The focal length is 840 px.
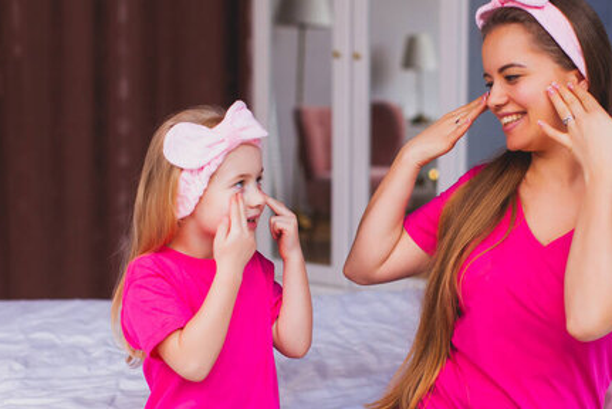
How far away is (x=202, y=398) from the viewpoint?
3.65ft

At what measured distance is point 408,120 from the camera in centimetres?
313

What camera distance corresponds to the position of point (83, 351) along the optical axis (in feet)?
5.70

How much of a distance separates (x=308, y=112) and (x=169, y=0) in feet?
2.49

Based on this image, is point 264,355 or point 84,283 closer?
point 264,355

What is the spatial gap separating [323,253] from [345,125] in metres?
0.54

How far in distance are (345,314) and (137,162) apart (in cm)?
181

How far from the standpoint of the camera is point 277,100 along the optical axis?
357cm

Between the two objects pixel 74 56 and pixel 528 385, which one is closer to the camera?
pixel 528 385

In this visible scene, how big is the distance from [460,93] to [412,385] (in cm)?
205

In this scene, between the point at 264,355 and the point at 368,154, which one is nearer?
the point at 264,355

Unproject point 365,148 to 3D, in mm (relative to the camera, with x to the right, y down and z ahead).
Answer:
(239, -224, 3344)

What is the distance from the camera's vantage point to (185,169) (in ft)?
3.78

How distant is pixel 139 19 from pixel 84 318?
1872 millimetres

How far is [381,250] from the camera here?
1.23 m

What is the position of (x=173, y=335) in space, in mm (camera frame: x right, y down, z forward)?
(-166, 165, 1054)

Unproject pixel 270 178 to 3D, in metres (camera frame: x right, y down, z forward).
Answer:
(-0.15, -0.11, 3.48)

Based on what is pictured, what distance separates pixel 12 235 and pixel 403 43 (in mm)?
1760

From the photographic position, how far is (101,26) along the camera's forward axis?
348 cm

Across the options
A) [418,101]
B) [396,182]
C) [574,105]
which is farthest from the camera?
[418,101]

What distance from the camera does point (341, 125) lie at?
339cm

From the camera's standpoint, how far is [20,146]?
3.43m

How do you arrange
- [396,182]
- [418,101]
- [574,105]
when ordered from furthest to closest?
1. [418,101]
2. [396,182]
3. [574,105]
